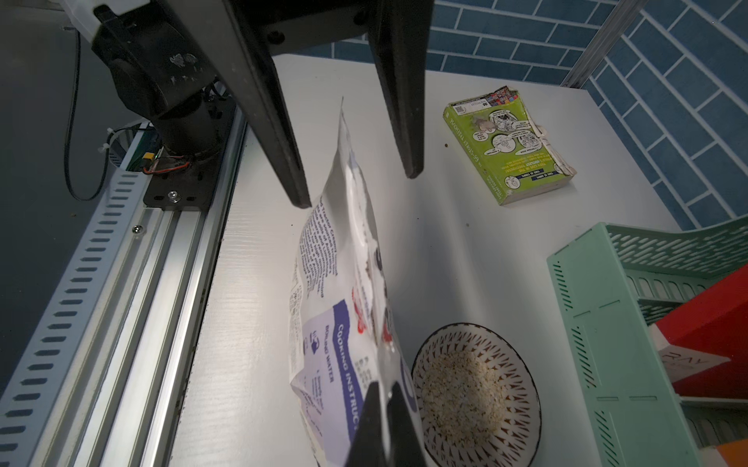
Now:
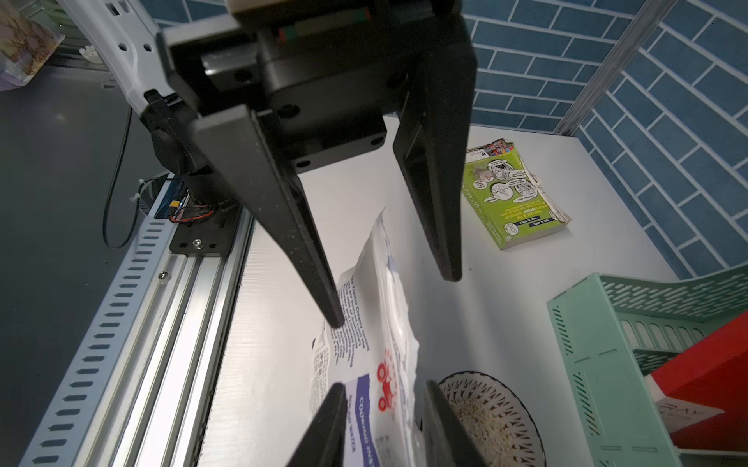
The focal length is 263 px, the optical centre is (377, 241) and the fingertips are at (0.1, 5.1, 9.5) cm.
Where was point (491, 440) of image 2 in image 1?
[484, 391]
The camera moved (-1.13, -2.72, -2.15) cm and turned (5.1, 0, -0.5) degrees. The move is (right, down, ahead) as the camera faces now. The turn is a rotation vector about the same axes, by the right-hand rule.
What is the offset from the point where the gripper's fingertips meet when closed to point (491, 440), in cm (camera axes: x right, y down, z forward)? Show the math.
Match in image 1: (484, 391)
Lens distortion: small, but non-square pixels can throw off triangulation
Depth ≈ 26.2 cm
Right of the camera ≈ 11.3 cm
Down from the camera ≈ 18.5 cm
Offset = (right, down, depth) - fingertips = (11.3, 18.5, 26.2) - (0.1, 5.1, 9.5) = (11.2, 13.4, 16.7) cm
Is that point where the fingertips would close? no
